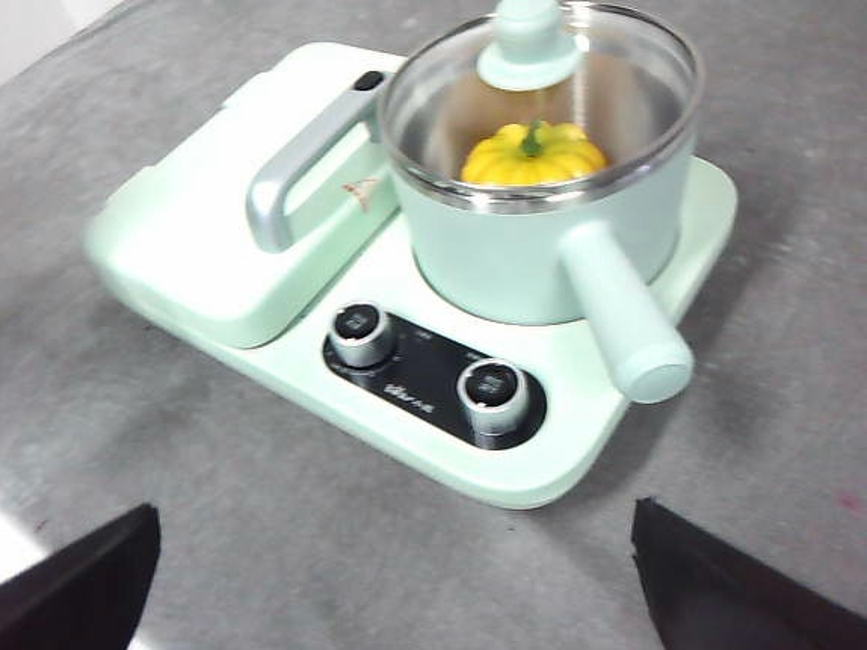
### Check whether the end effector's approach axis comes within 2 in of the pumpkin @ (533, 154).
No

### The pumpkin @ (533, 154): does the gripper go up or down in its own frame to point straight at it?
up

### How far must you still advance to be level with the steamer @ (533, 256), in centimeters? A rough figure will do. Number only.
22

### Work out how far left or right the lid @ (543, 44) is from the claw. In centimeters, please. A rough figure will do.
right: 7

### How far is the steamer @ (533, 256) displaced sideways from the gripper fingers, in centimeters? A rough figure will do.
right: 7

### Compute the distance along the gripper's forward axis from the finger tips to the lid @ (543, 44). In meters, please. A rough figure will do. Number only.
0.24

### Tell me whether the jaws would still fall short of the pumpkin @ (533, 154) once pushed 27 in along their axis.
No

